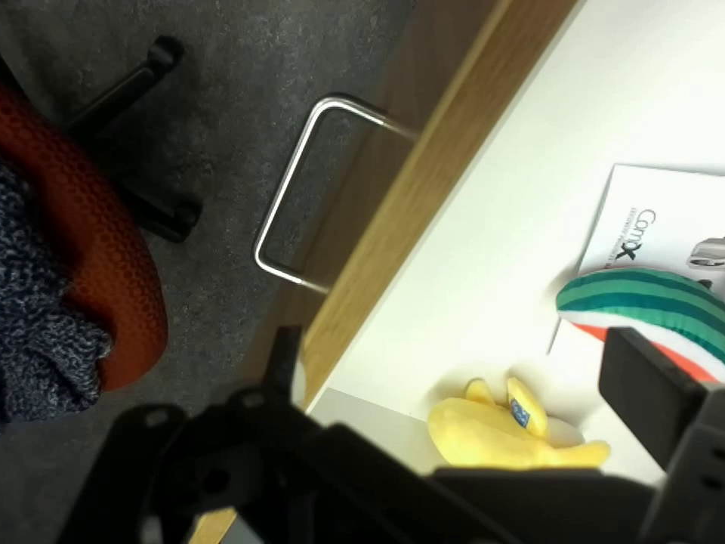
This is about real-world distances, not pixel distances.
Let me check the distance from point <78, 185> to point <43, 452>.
roughly 1229 mm
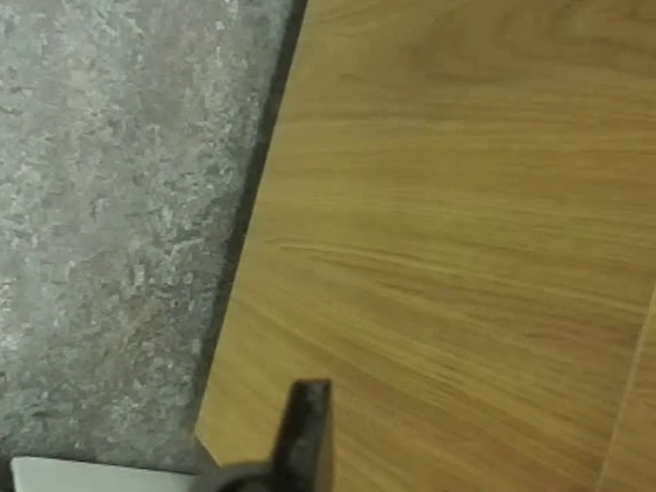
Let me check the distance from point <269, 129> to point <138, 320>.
roughly 223 mm
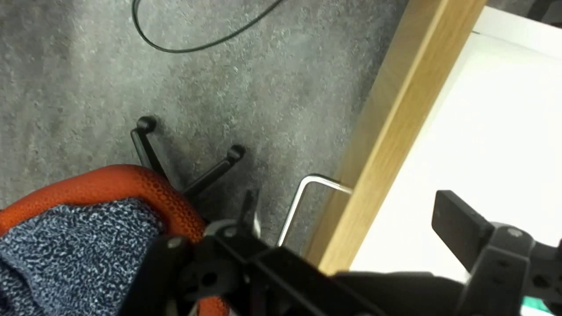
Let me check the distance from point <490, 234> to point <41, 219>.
roughly 841 mm
